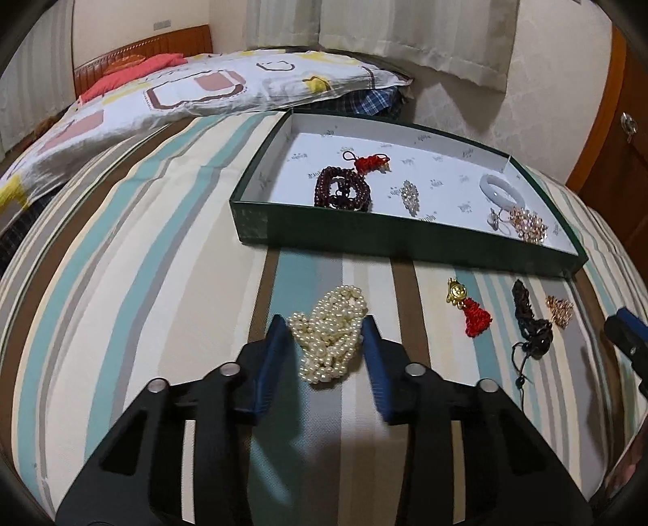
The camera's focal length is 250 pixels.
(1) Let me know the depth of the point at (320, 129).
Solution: 28.9 centimetres.
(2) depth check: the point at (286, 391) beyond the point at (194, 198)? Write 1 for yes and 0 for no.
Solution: 0
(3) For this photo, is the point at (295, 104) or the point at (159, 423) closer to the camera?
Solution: The point at (159, 423).
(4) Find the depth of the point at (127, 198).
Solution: 19.2 centimetres.
